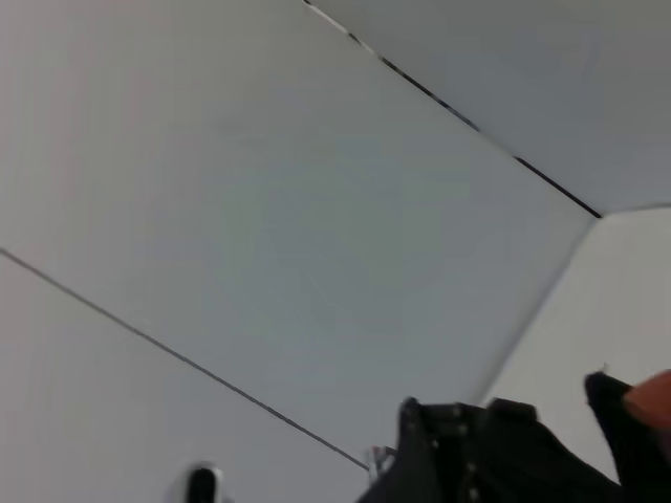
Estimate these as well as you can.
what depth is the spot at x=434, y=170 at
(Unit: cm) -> 72.0 cm
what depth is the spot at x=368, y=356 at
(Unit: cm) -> 71.3 cm
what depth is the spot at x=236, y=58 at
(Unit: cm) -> 66.6 cm
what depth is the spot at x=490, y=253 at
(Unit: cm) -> 74.0 cm
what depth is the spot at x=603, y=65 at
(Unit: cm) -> 52.7 cm
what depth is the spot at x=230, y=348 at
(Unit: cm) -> 67.8 cm
